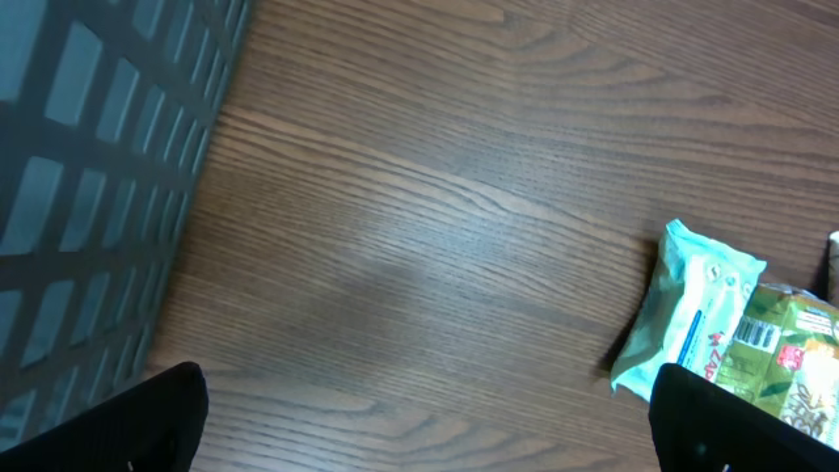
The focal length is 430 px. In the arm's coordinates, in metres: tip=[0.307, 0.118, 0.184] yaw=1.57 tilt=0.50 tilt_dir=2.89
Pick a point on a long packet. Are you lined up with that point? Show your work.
Long packet: pixel (705, 274)
Where the gripper would land: (381, 293)
Gap right in the picture ~ 0.213 m
Gap up in the picture ~ 0.014 m
Picture right, in the arm's axes = (cos(yaw), sin(yaw)) = (cos(1.57), sin(1.57)) = (0.001, 1.000)
Picture up, in the arm's axes = (-sin(yaw), cos(yaw)) = (-1.000, 0.001)
Move = gap right * picture right + gap up * picture up = 0.213 * (0.001, 1.000) + 0.014 * (-1.000, 0.001) = (-0.014, 0.213) m
Goal = tip + move = (0.307, 0.118) + (-0.014, 0.213) = (0.293, 0.331) m
Distance to move = sqrt((-0.014)**2 + 0.213**2) = 0.213 m
Lined up (within 0.02 m)? 0.213 >= 0.02, so no
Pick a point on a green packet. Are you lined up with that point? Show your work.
Green packet: pixel (779, 371)
Where the gripper would land: (381, 293)
Gap right in the picture ~ 0.272 m
Gap up in the picture ~ -0.053 m
Picture right, in the arm's axes = (cos(yaw), sin(yaw)) = (cos(1.57), sin(1.57)) = (0.001, 1.000)
Picture up, in the arm's axes = (-sin(yaw), cos(yaw)) = (-1.000, 0.001)
Move = gap right * picture right + gap up * picture up = 0.272 * (0.001, 1.000) + (-0.053) * (-1.000, 0.001) = (0.053, 0.272) m
Goal = tip + move = (0.307, 0.118) + (0.053, 0.272) = (0.360, 0.390) m
Distance to move = sqrt(0.053**2 + 0.272**2) = 0.277 m
Lined up (within 0.02 m)? 0.277 >= 0.02, so no
